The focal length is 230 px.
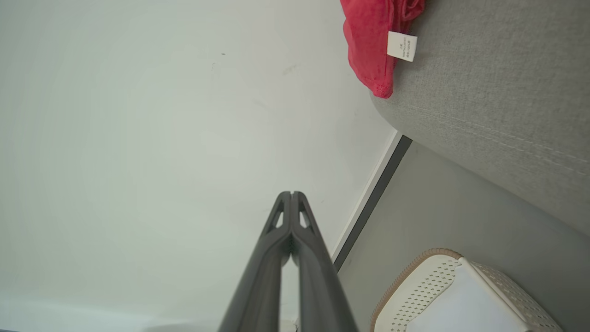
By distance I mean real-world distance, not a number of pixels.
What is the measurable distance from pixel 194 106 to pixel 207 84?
68mm

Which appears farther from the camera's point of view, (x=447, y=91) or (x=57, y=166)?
(x=57, y=166)

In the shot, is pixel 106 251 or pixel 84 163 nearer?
pixel 84 163

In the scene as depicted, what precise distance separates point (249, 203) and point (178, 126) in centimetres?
30.2

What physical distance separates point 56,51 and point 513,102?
81.9cm

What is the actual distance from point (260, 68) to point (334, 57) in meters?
0.19

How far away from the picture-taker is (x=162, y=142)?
61.4cm

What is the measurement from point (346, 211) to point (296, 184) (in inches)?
8.35

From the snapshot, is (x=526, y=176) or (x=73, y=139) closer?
(x=526, y=176)

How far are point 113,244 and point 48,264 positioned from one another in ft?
0.84

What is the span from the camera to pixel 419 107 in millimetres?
256

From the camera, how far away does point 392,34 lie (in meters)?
0.23

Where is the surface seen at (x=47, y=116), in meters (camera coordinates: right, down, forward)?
(-0.624, -0.171, 0.540)

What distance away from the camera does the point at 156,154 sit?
627mm

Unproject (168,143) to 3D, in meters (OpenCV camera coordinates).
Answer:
(-0.343, -0.113, 0.616)

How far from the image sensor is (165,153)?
24.76 inches

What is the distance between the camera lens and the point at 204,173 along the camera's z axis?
667mm

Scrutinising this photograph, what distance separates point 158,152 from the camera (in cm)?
62.5

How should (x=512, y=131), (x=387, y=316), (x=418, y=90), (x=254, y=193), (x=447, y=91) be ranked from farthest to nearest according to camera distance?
1. (x=254, y=193)
2. (x=387, y=316)
3. (x=418, y=90)
4. (x=447, y=91)
5. (x=512, y=131)

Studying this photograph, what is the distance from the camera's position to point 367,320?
0.72 meters

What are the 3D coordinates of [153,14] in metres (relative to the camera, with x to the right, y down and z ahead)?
(-0.312, -0.381, 0.488)

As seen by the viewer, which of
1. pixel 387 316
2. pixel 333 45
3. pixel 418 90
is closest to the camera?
pixel 418 90

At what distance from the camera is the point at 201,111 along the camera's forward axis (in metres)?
0.59
